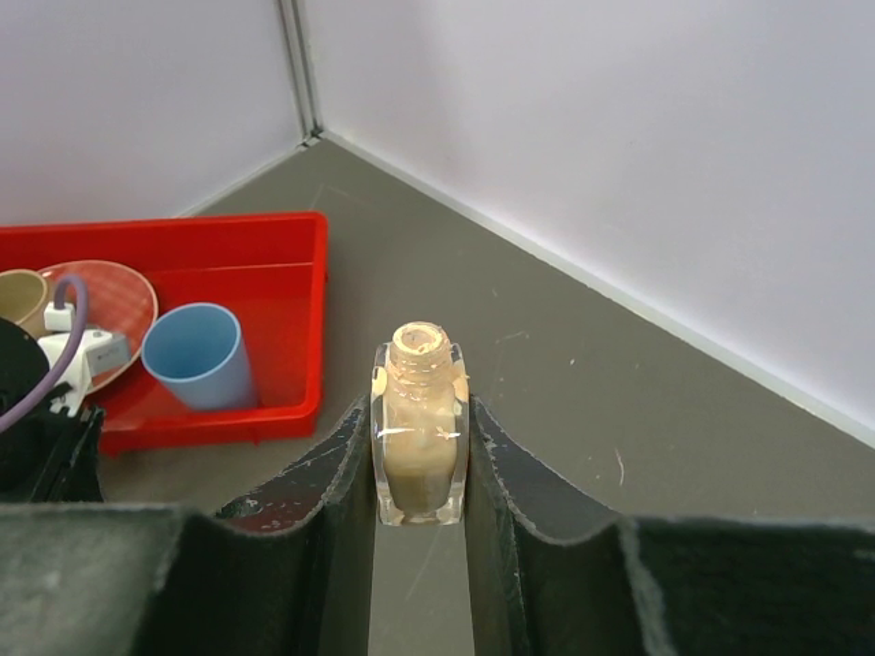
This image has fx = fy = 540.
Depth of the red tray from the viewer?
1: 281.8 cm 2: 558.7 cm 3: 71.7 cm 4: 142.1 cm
3: 71.7 cm
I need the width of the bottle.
2.0 cm
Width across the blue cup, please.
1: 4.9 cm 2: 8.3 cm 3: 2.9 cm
2: 8.3 cm
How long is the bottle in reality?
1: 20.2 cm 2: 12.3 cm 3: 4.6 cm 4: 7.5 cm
3: 4.6 cm
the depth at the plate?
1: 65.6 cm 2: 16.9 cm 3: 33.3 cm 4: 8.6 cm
1: 65.6 cm
